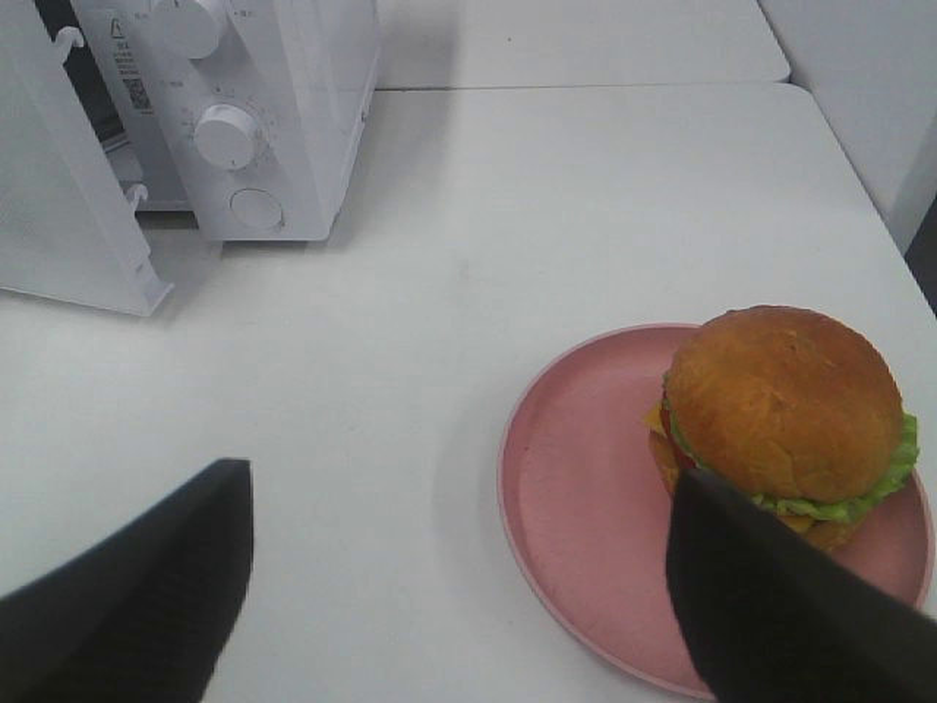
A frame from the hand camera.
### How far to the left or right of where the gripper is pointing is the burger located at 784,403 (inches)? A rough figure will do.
right 5 inches

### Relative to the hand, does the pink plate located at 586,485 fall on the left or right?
right

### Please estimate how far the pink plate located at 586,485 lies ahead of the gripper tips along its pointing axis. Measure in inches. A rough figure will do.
9 inches

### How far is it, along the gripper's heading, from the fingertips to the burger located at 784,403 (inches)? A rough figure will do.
7 inches

